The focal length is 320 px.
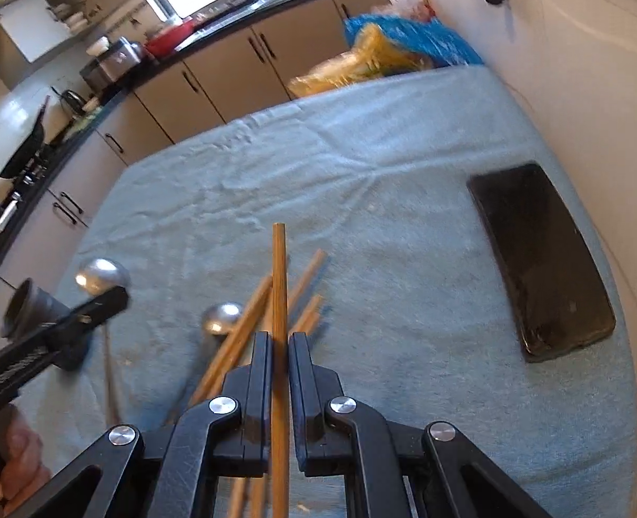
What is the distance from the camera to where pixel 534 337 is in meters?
0.167

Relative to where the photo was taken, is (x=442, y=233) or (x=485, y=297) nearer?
(x=485, y=297)

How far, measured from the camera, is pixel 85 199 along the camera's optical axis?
3.405 feet

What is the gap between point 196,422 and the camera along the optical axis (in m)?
0.068

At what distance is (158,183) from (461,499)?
539 mm

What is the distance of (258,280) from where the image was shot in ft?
0.911

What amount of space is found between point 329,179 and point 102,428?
343 millimetres

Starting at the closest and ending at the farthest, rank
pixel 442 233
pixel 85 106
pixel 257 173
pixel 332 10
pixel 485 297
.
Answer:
pixel 485 297 → pixel 442 233 → pixel 257 173 → pixel 332 10 → pixel 85 106

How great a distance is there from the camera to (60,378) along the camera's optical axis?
28.8cm

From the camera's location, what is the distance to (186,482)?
0.163 feet

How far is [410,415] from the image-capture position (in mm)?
176

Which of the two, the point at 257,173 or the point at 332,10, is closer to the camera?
the point at 257,173

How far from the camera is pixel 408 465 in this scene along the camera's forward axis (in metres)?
0.066

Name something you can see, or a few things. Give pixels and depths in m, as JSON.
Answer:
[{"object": "black phone", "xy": [541, 257], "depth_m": 0.192}, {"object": "cloth", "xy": [360, 147], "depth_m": 0.340}]

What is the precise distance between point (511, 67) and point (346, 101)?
356 mm

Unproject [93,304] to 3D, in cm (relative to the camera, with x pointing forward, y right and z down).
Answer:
(16.8, -14.2, 2.9)

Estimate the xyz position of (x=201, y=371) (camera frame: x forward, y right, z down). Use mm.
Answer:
(241, -94, 93)

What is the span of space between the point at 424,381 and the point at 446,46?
2.334 feet
